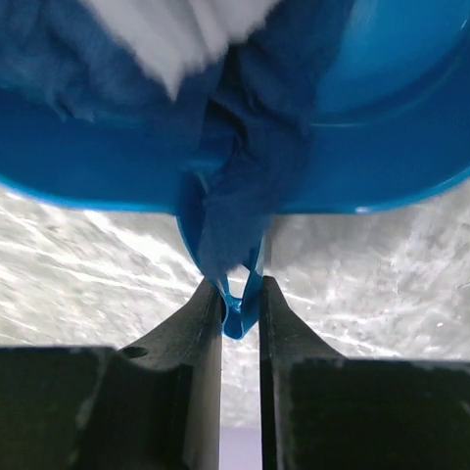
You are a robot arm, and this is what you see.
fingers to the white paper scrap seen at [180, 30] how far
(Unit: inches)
3.9 in
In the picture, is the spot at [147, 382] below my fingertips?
Yep
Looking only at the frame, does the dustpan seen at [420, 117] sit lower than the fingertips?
Nope
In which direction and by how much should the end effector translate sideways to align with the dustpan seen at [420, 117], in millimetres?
Right 41 mm
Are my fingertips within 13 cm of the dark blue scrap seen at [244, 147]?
Yep
